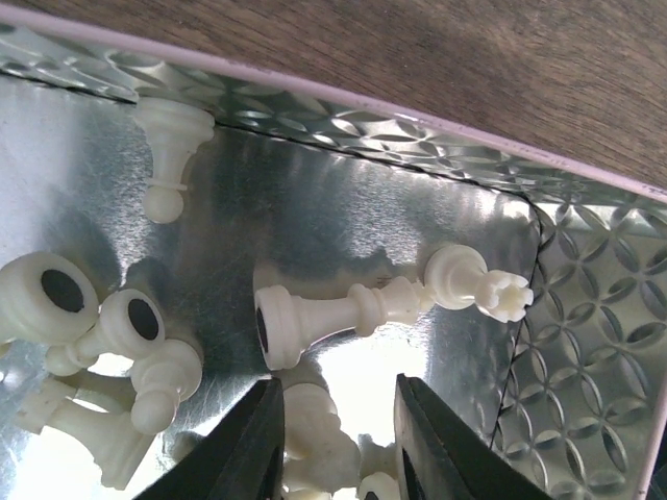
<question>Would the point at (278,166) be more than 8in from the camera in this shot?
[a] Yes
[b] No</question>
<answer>b</answer>
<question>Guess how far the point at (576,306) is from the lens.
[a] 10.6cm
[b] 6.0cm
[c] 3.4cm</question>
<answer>a</answer>
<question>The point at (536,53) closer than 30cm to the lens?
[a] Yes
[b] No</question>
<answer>a</answer>
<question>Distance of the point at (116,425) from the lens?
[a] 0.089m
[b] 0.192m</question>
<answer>a</answer>
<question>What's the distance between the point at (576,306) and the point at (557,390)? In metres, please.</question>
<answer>0.023m</answer>
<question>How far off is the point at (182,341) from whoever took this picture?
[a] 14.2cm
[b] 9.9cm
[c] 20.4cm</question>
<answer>b</answer>
